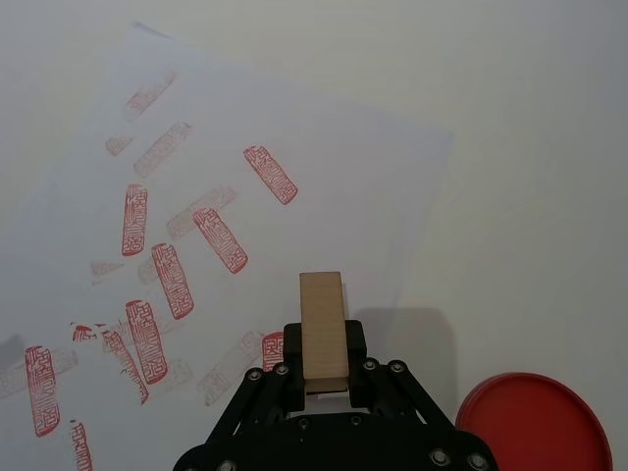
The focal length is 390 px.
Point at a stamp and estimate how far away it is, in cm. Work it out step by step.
Location: (214, 230)
Opposite edges: (211, 245), (230, 231)
Span in the image = √((230 − 211)² + (245 − 231)²) = 24 px
Physical span ≈ 1.2 cm
Distance from the camera = focal length × physical span / span in the image = 390 × 1.2 / 24 = 19.5 cm
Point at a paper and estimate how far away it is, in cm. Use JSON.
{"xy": [214, 181], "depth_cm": 21.8}
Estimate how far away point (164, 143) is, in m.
0.225
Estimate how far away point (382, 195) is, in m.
0.213
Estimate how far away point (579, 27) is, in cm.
23.7
